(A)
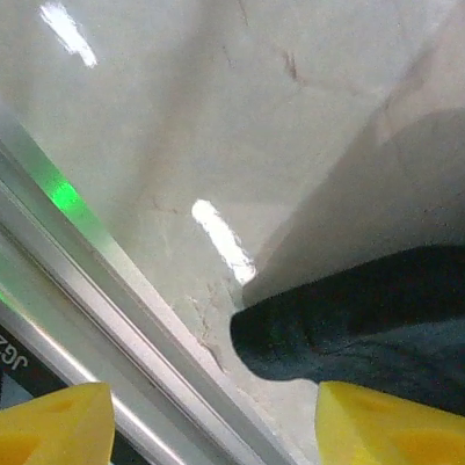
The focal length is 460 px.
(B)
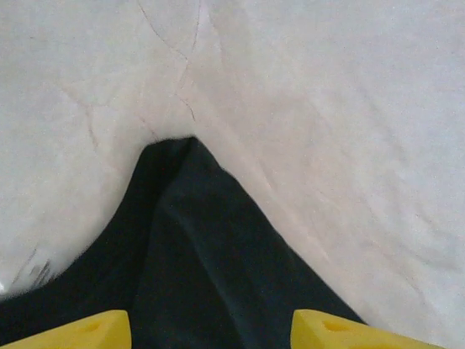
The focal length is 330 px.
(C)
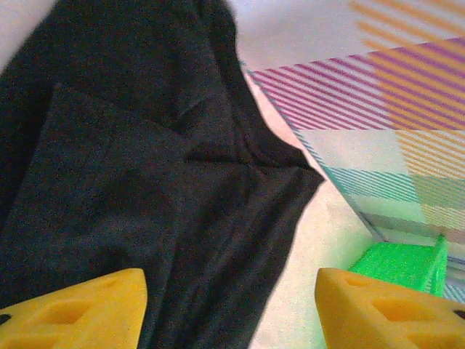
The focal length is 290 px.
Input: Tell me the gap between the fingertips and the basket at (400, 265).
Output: 38.8 centimetres.
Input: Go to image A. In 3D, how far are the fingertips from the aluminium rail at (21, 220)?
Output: 7.5 centimetres.
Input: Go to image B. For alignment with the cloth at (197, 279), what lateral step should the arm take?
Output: Left by 0.7 centimetres.
